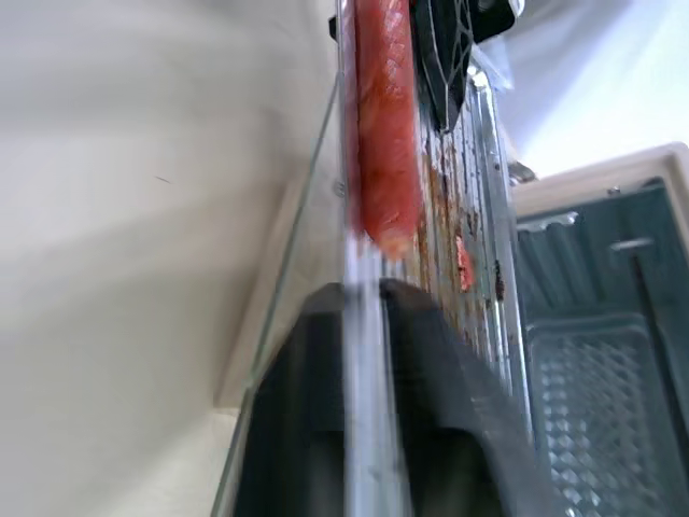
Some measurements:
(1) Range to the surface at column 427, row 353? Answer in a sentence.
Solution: The surface at column 427, row 353 sits 6.7 centimeters from the camera.
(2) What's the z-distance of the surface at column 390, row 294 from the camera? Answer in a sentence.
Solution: Relative to the camera, the surface at column 390, row 294 sits at a depth of 8.3 centimeters.
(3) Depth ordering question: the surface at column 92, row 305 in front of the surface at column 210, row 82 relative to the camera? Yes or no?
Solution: Yes
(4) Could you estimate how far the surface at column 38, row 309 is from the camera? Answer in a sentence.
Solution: The z-distance from the camera to the surface at column 38, row 309 is 13.7 centimeters.
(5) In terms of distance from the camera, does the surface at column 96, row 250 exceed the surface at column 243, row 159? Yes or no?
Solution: No
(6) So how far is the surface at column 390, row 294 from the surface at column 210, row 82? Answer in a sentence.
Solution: The straight-line distance between the surface at column 390, row 294 and the surface at column 210, row 82 is 18.9 centimeters.
